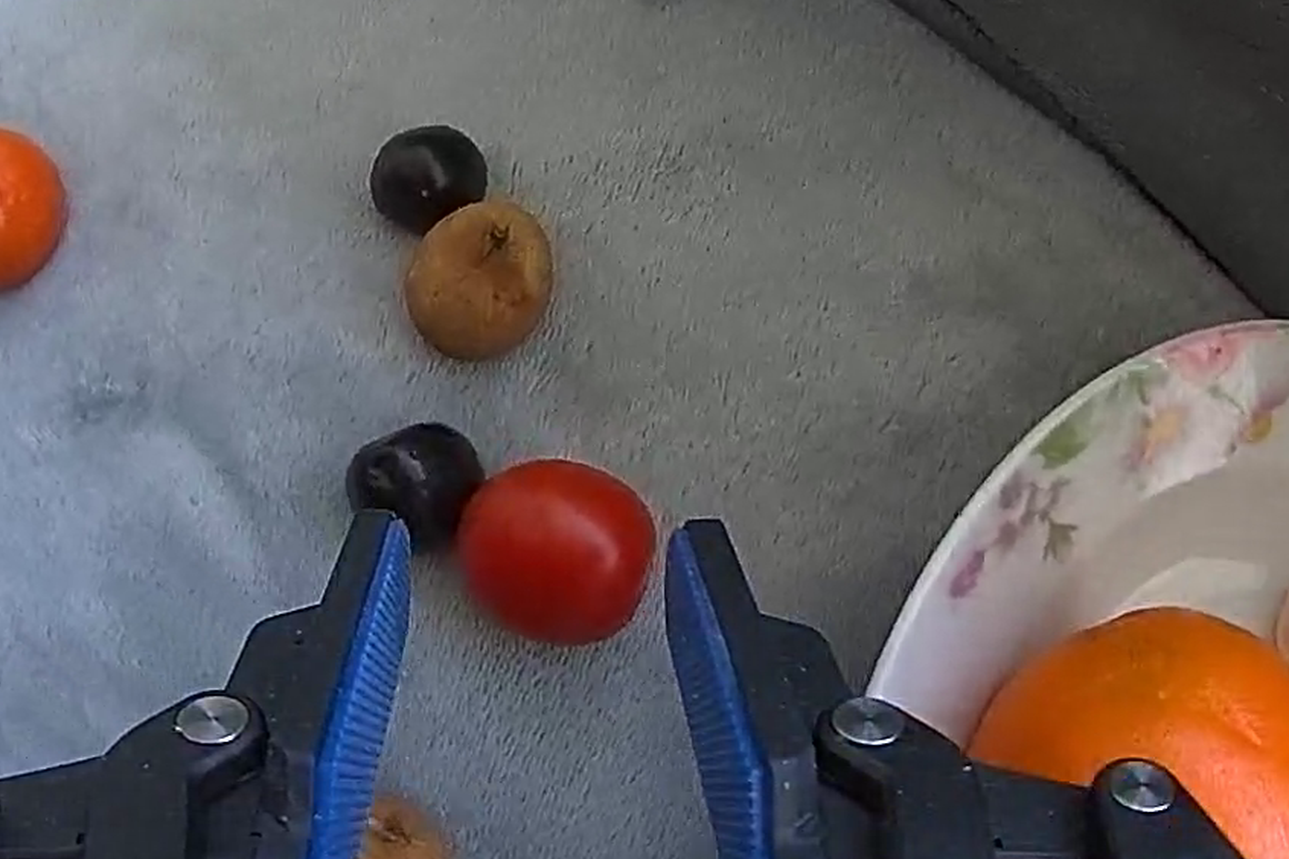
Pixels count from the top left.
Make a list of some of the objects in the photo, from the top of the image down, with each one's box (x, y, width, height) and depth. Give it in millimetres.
- black round fruit: [369, 125, 119, 108], 181 mm
- brown round fruit: [404, 198, 151, 163], 166 mm
- black round fruit: [344, 422, 141, 129], 157 mm
- red cherry tomato: [457, 458, 200, 186], 144 mm

